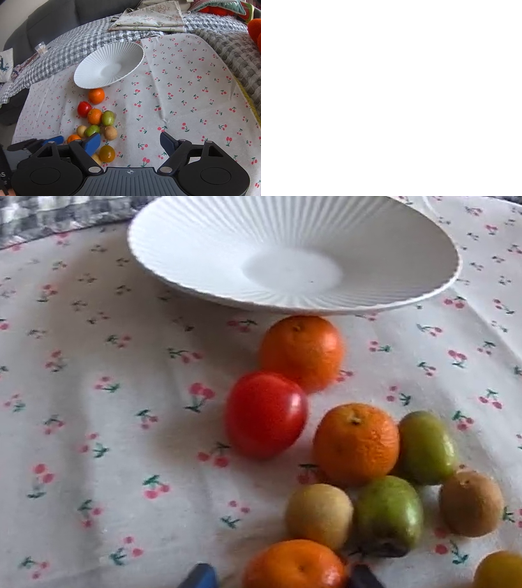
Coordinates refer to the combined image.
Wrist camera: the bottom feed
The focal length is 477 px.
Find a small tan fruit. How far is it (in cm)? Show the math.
Location: (318, 514)
Endpoints: (286, 504), (352, 524)
Size in pixels = sqrt((352 - 286)**2 + (524 - 504)**2) = 69 px
Physical size ~ 2.6 cm
Distance from the camera = focal length * physical size / size in pixels = 477 * 2.6 / 69 = 18.0 cm
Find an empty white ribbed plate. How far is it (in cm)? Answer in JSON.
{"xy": [187, 219], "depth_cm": 30.3}
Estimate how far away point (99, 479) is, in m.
0.197
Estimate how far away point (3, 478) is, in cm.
19.6
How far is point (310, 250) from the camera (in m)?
0.328
